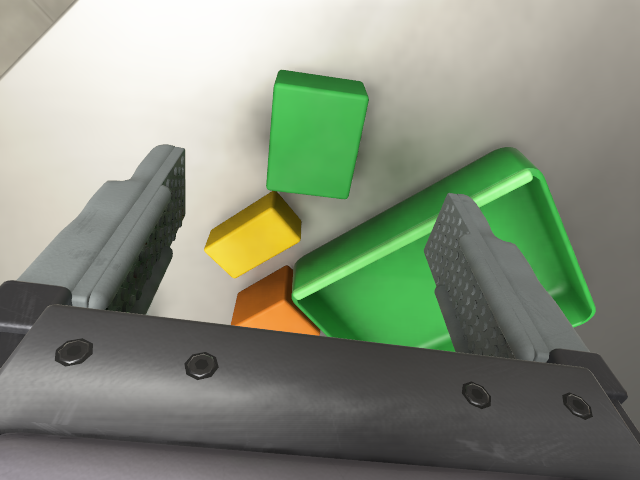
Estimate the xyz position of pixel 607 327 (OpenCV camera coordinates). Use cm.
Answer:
(20.4, 6.2, 28.8)

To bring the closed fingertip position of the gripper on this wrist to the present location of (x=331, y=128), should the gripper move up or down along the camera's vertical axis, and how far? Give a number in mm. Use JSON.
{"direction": "up", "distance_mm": 34}

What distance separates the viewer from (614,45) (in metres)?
0.181

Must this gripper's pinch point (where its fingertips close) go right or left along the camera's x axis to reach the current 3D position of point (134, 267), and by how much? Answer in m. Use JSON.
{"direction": "left", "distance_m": 0.046}

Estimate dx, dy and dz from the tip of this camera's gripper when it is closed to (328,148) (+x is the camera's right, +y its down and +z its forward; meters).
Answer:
(0.006, -0.027, 0.027)

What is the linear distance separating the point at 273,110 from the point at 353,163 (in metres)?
0.042

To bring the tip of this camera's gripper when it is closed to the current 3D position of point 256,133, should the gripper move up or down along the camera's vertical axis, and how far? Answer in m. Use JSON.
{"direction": "up", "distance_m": 0.039}

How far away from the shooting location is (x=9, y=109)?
19.4cm

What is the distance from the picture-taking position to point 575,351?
0.090 m

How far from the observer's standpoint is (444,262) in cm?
14.3

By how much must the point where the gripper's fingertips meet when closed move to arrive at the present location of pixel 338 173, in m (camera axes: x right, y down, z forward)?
(0.010, -0.017, 0.034)

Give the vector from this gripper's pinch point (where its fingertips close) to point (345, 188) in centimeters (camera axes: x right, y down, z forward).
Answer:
(1.4, -1.1, 3.9)

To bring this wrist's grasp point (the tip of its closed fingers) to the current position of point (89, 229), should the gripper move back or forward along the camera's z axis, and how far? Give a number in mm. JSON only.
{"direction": "back", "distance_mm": 59}

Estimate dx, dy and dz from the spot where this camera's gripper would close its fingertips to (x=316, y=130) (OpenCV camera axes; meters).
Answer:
(0.000, -0.034, 0.022)

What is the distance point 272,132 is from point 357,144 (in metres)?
0.038

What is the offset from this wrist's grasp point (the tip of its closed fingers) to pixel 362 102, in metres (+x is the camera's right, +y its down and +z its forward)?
(0.020, -0.043, 0.016)

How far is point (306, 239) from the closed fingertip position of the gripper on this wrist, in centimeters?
8.9

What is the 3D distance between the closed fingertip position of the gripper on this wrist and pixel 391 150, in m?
0.075

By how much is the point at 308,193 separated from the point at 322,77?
0.172ft

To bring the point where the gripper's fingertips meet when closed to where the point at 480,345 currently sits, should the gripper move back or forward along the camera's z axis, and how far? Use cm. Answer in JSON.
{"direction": "back", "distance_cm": 3.9}
